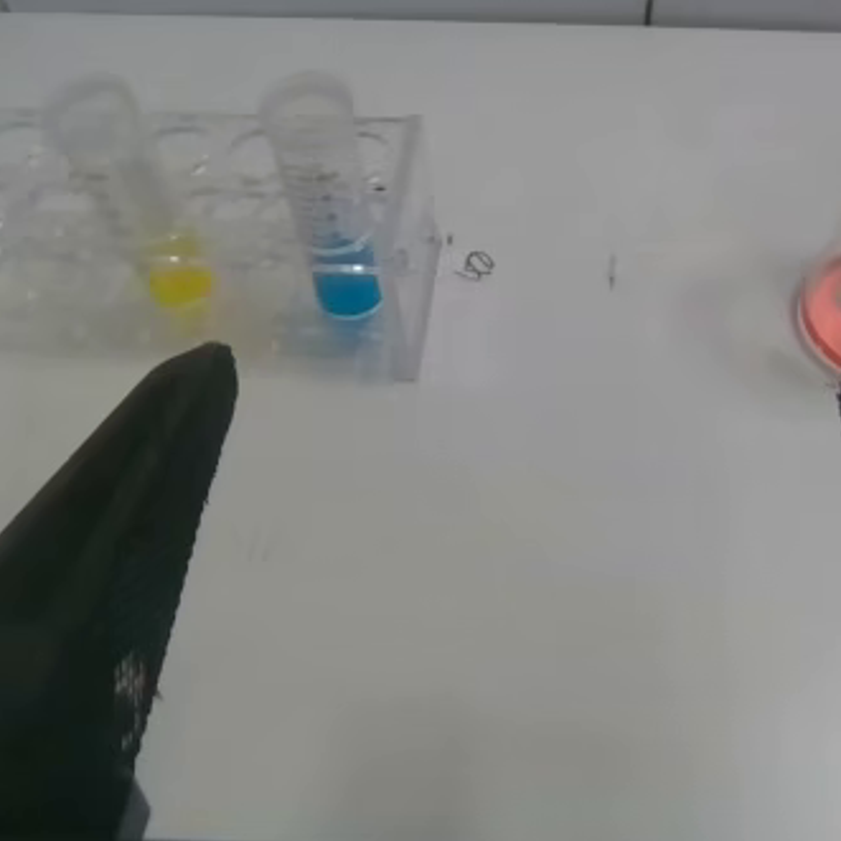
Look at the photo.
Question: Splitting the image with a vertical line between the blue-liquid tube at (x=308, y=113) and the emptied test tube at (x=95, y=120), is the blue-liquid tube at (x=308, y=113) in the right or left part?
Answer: Right.

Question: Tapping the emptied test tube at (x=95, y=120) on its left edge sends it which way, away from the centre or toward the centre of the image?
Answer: Toward the centre.

